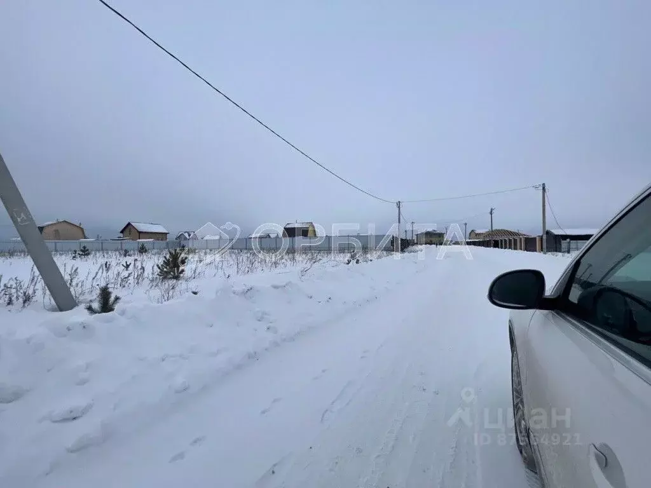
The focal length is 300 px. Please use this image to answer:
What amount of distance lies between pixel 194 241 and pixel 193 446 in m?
35.3

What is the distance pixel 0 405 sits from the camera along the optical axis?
2326mm

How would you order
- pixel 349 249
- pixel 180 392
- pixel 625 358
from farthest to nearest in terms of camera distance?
pixel 349 249 > pixel 180 392 > pixel 625 358

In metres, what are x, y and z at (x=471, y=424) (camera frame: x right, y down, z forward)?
(1.20, 1.49, 2.51)

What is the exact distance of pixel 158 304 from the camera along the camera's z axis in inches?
171

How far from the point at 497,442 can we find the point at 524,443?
42 centimetres

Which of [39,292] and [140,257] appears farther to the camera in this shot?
[140,257]

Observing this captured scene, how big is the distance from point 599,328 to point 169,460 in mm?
2755

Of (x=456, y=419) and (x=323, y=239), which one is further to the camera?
(x=323, y=239)

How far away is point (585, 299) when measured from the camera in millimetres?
1582

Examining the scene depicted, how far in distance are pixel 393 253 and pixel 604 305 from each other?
2636cm

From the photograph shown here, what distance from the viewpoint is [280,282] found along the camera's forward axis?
21.4 ft

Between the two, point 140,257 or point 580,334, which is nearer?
point 580,334

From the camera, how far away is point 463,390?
3.03 m

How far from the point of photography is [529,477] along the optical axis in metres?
1.90

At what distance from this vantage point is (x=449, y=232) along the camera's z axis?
65938 mm

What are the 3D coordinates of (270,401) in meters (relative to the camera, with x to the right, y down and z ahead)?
(-0.53, 1.52, 2.94)

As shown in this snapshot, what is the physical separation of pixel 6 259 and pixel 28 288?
11.3 m

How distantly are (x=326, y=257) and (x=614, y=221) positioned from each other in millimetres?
17231

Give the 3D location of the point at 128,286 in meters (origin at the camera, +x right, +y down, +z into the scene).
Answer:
(-4.43, 0.95, 6.83)

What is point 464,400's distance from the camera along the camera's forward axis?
2.85m

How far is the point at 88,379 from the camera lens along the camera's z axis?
2.77m

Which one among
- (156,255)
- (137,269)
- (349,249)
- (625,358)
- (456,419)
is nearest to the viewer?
(625,358)
